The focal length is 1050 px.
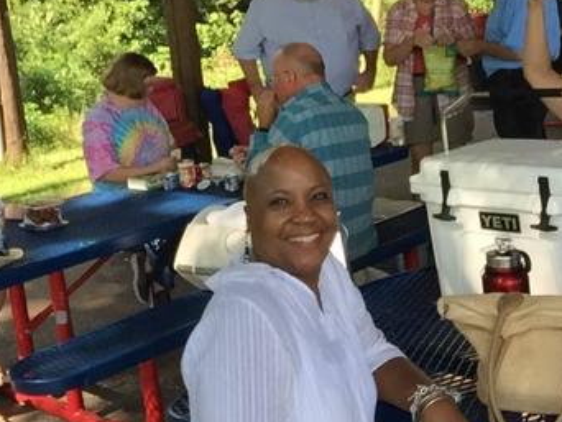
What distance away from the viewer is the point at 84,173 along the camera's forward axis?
28.3ft

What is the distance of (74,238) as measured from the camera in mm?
3609

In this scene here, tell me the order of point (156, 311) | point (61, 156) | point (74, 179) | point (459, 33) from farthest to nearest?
1. point (61, 156)
2. point (74, 179)
3. point (459, 33)
4. point (156, 311)

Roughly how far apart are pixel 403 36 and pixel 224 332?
4225 millimetres

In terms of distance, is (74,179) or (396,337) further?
(74,179)

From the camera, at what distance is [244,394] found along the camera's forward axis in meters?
1.66

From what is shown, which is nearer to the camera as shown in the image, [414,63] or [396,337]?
[396,337]

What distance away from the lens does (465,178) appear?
7.21 feet

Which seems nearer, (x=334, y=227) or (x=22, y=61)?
(x=334, y=227)

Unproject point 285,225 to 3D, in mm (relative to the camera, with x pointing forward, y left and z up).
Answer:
(1924, -7, -26)

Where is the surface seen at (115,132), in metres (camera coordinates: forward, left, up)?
(4.54, 0.72, 0.34)

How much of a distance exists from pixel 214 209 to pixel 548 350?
2077 mm

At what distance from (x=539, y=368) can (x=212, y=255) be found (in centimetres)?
189

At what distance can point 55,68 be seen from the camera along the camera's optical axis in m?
13.4

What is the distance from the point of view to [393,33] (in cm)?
573

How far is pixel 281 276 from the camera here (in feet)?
5.92

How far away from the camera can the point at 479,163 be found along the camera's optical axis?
2194 millimetres

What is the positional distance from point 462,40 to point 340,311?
3797 millimetres

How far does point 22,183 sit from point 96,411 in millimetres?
4875

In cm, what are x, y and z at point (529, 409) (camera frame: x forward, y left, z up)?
(182, -42, -33)

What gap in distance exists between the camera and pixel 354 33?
5.43 metres

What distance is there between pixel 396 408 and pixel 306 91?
1.77 meters

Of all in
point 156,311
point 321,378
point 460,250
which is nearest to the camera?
point 321,378
